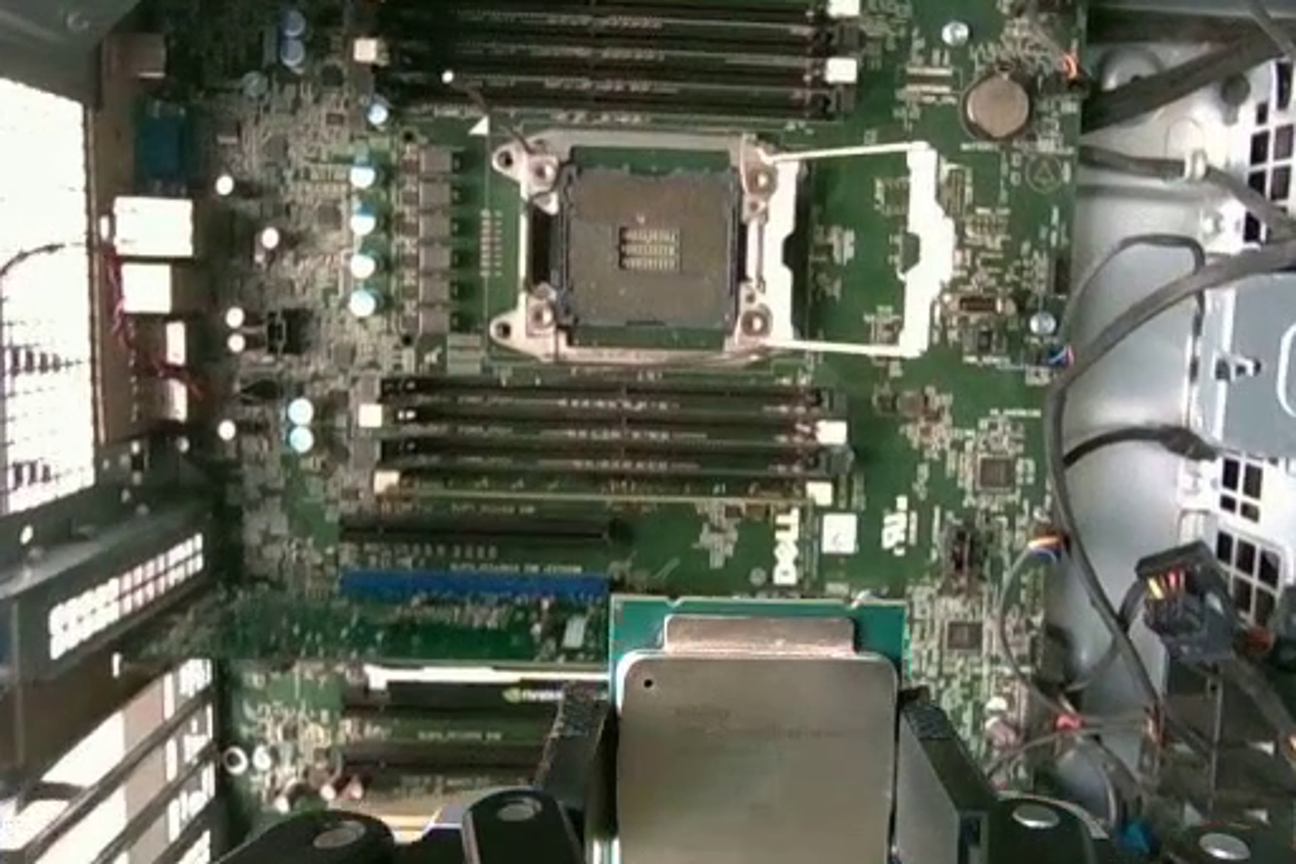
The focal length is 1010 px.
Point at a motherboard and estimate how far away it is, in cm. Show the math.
Position in the image: (630, 281)
Edges: (207, 388), (1040, 398)
Size in the image = √((1040 - 207)² + (398 - 388)²) = 833 px
Physical size ≈ 28.2 cm
Distance = focal length × physical size / size in the image = 1010 × 28.2 / 833 = 34.2 cm
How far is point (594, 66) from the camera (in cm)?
32.6
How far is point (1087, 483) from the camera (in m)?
0.36
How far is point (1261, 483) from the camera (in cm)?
33.3
